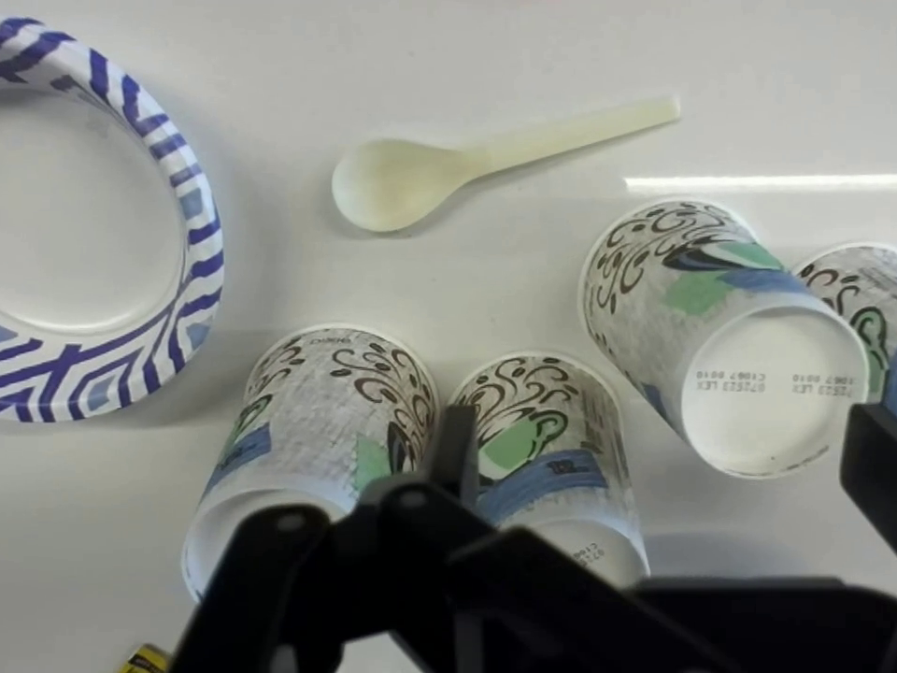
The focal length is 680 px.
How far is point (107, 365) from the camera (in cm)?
28.1
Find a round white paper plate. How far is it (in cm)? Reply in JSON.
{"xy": [200, 216], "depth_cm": 25.4}
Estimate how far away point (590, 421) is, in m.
0.289
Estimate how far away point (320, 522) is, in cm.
10.7
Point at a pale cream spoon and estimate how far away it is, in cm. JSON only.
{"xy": [493, 157], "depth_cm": 28.5}
